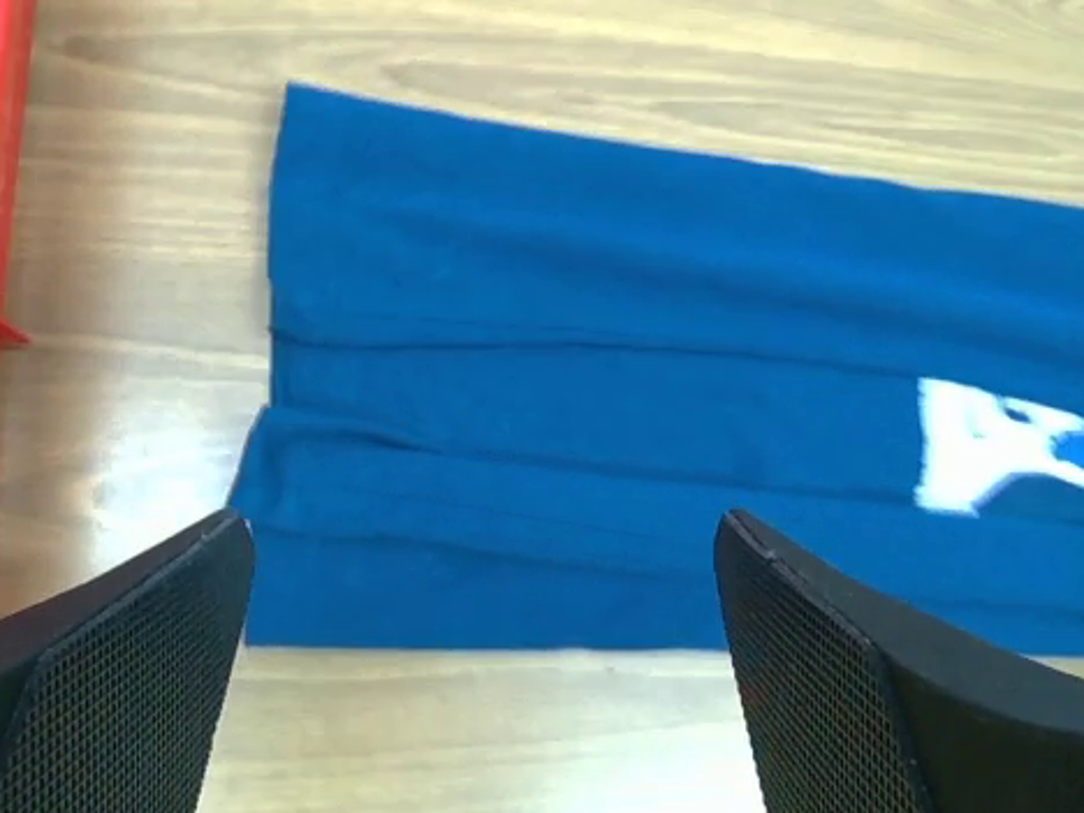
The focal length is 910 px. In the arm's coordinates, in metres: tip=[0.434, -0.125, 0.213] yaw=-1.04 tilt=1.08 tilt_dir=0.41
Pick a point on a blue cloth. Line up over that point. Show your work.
Blue cloth: at (559, 348)
Going straight down, the gripper lands at: (381, 564)
Gap right in the picture ≈ 0.067 m
Gap up in the picture ≈ 0.085 m
Picture right, in the arm's axes = (cos(yaw), sin(yaw)) = (cos(-1.04), sin(-1.04)) = (0.506, -0.862)
Picture up, in the arm's axes = (-sin(yaw), cos(yaw)) = (0.862, 0.506)
Move = gap right × picture right + gap up × picture up = 0.067 × (0.506, -0.862) + 0.085 × (0.862, 0.506) = (0.107, -0.015) m
New position = tip + move = (0.434, -0.125) + (0.107, -0.015) = (0.541, -0.140) m
Length of the move = √(0.107² + (-0.015)²) = 0.108 m
Lined up before moving (within 0.02 m)? 0.108 ≥ 0.02, so no
